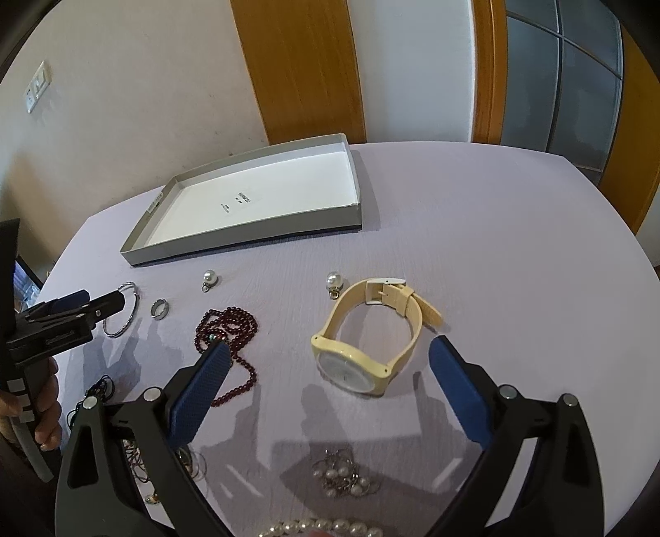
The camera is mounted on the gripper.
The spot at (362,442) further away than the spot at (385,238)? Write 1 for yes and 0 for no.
0
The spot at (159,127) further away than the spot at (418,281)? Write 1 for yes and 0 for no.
1
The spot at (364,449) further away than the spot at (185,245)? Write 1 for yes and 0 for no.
0
